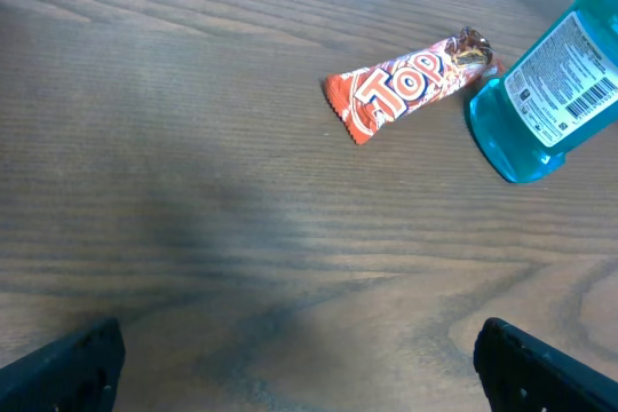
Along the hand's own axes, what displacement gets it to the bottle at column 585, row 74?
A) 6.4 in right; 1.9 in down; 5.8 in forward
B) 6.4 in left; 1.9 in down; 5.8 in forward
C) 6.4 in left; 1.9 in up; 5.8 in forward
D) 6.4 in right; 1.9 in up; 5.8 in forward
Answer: D
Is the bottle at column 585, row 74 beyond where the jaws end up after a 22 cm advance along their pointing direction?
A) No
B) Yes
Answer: A
